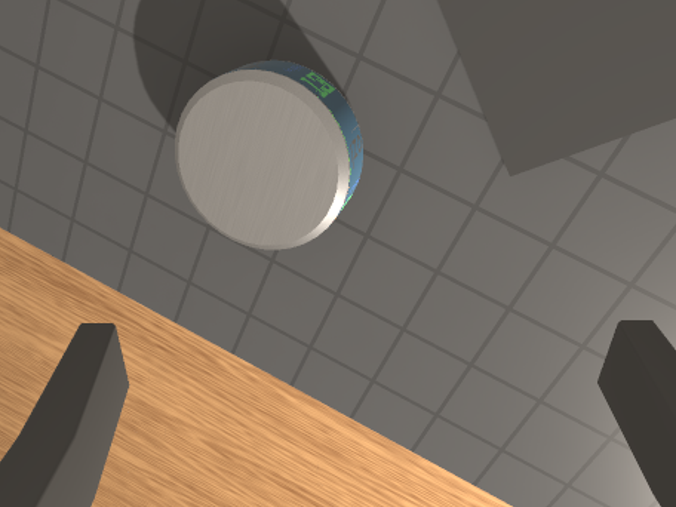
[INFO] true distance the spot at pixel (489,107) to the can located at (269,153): 3.9 inches.
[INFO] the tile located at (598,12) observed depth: 10.0 inches.
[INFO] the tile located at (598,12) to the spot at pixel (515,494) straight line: 10.1 inches.
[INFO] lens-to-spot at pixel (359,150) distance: 11.6 inches.
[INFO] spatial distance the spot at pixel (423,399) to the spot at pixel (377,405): 1.1 inches.
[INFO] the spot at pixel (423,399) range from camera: 14.1 inches.
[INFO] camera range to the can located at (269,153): 11.1 inches.
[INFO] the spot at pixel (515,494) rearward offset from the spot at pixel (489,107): 3.5 inches.
